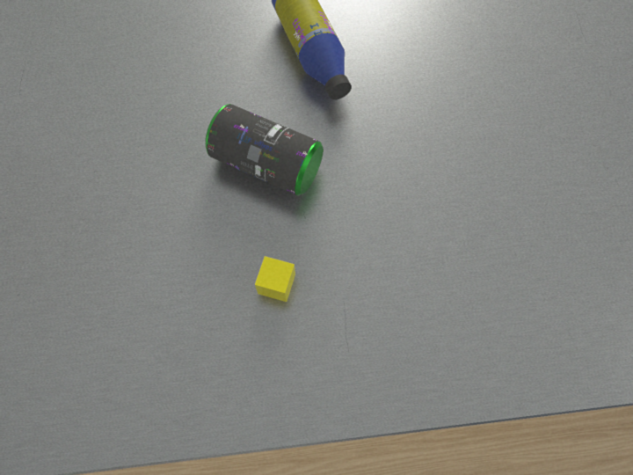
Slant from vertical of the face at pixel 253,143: 65 deg
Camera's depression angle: 67 deg
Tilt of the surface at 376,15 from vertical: 90 deg
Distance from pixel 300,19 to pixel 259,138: 18.6 cm
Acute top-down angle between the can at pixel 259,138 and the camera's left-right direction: 26 deg
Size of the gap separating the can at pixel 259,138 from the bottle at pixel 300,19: 7.2 cm
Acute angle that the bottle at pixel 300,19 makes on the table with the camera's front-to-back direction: 22 deg
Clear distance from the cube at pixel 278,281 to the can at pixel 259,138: 8.1 cm
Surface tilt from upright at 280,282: 90 deg
